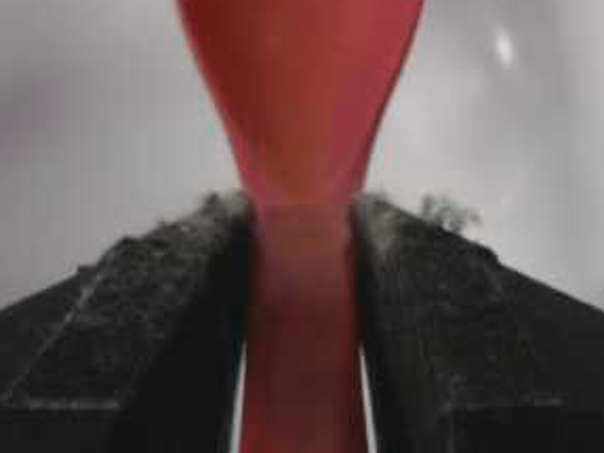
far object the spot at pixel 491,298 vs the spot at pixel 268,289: the spot at pixel 268,289
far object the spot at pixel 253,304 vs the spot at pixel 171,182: the spot at pixel 171,182
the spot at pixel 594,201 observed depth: 21.9 cm
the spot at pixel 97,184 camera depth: 25.1 cm
